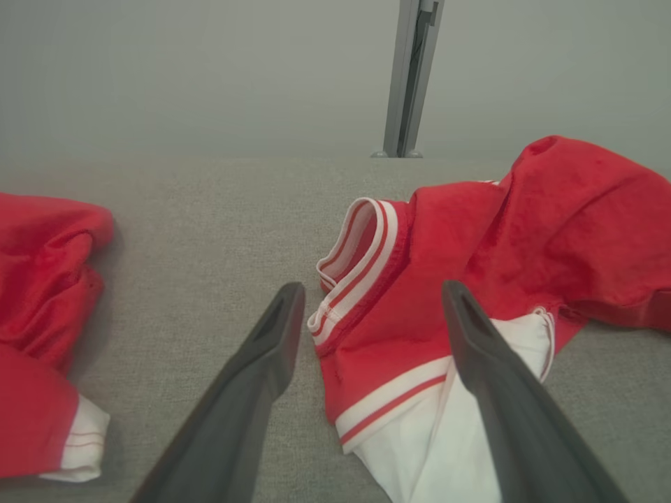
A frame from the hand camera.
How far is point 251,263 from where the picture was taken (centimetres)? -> 27.2 centimetres.
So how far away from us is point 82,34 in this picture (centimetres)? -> 58.3 centimetres.
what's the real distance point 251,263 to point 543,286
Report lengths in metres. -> 0.214 metres.
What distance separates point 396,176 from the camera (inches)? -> 15.5 inches.
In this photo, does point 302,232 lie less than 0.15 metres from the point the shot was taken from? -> Nope.
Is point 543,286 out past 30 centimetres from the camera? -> Nope.
